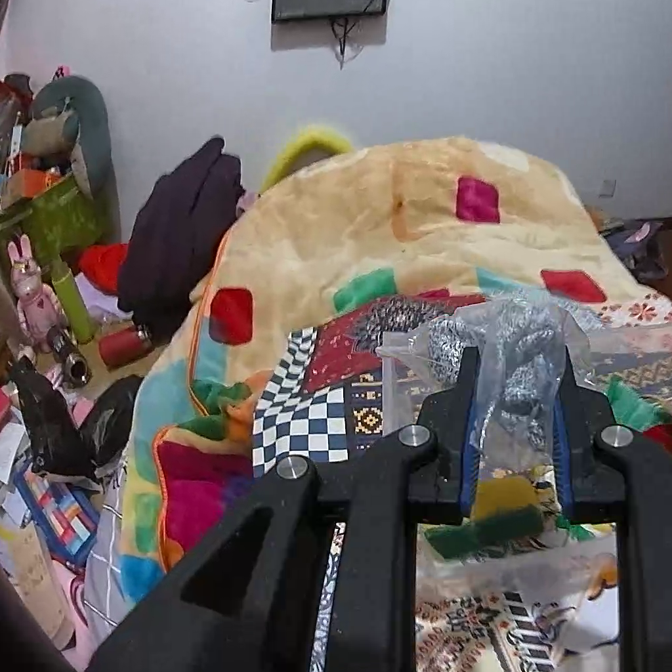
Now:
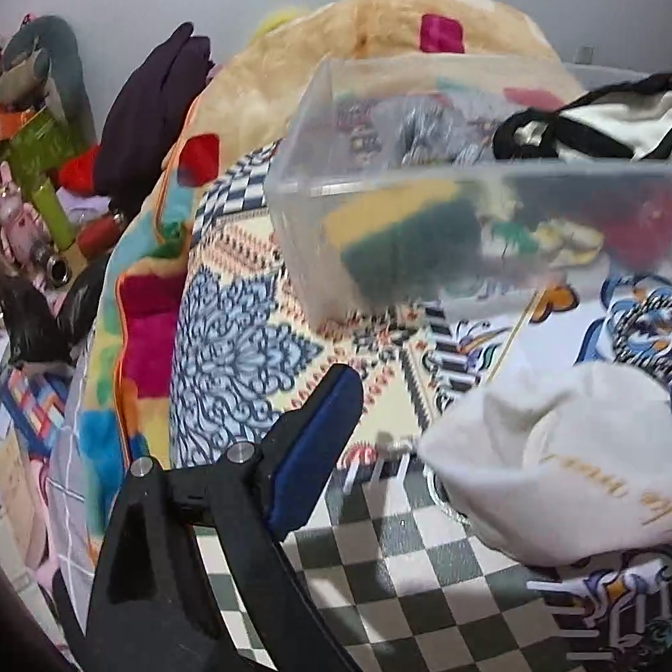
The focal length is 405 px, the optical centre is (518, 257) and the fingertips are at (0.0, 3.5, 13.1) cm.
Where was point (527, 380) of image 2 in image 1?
out of view
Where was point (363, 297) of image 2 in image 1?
[450, 584]
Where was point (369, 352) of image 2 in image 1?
[462, 630]
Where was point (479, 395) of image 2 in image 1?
[560, 671]
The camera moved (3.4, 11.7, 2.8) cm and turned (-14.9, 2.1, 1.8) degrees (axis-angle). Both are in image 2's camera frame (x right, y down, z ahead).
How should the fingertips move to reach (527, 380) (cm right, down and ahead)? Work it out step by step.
Same point in image 1: out of view, so can't triangulate
Depth by eye ≈ 12.7 cm
Right of the camera = (x - centre x) × depth / focal length = (527 - 518) × 12.7 / 405 = 0.3 cm
Down from the camera = (y - centre y) × depth / focal length = (380 - 257) × 12.7 / 405 = 3.9 cm
From the fingertips = (right, down, depth) - fingertips = (0.3, 3.9, 12.7) - (0.0, 3.5, 13.1) = (0.3, 0.4, -0.4) cm
Between the fingers? yes
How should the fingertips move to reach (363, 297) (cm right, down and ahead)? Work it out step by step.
Same point in image 1: (450, 584)
Lens distortion: too large to triangulate
Depth by eye ≈ 16.9 cm
Right of the camera ≈ -6.9 cm
Down from the camera ≈ 1.8 cm
From the fingertips = (right, down, depth) - fingertips = (-6.9, 1.8, 16.9) - (0.0, 3.5, 13.1) = (-6.9, -1.7, 3.8) cm
Between the fingers? no
